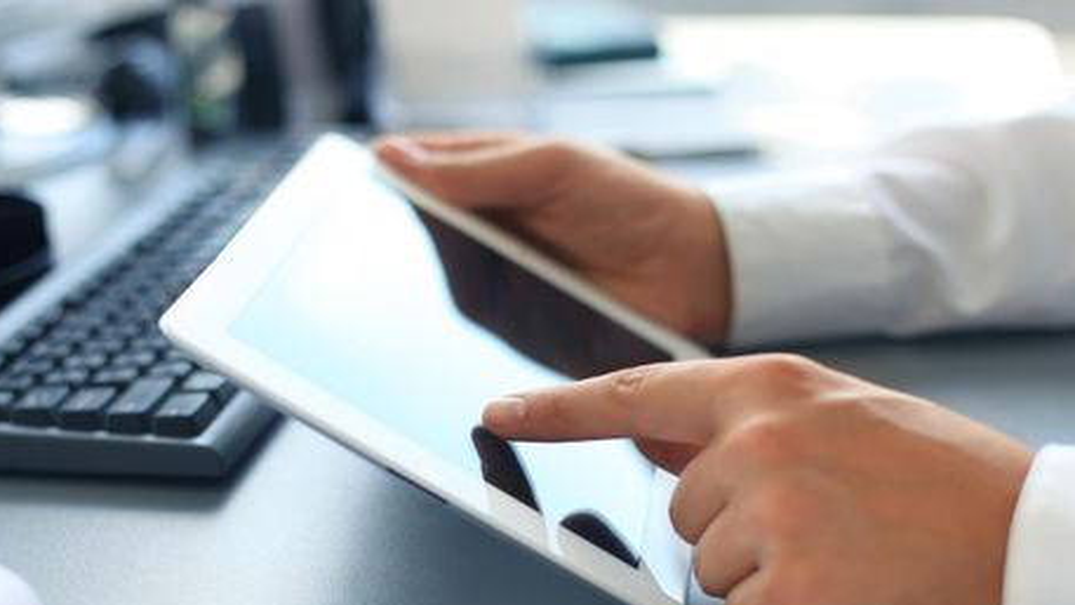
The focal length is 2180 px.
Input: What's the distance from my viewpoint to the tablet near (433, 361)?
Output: About 34.2 inches.
